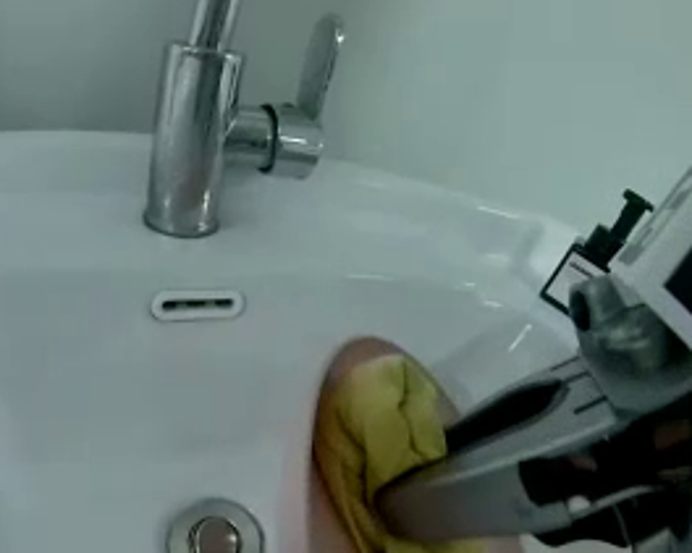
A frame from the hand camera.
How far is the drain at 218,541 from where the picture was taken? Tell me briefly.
The drain at 218,541 lies at roughly 203 millimetres from the camera.
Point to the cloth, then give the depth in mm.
386,465, 145 millimetres
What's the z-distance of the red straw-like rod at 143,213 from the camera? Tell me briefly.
I'd need a view that shows the red straw-like rod, and this one doesn't.
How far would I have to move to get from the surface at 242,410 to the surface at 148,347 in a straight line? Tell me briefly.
Measured point to point, the surface at 242,410 and the surface at 148,347 are 81 millimetres apart.
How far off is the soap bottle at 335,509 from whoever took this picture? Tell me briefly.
I'd need a view that shows the soap bottle, and this one doesn't.
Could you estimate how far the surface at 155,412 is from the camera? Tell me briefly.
From where the picture was taken, the surface at 155,412 is about 223 millimetres away.
